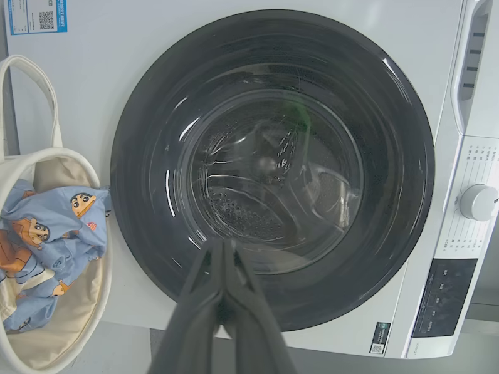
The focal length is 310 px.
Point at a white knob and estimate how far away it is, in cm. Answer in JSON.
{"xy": [481, 200], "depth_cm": 52.9}
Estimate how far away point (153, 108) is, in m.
0.494
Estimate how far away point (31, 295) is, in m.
0.446
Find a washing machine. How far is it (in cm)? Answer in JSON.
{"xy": [292, 123], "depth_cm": 53.0}
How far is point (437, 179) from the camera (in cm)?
53.4
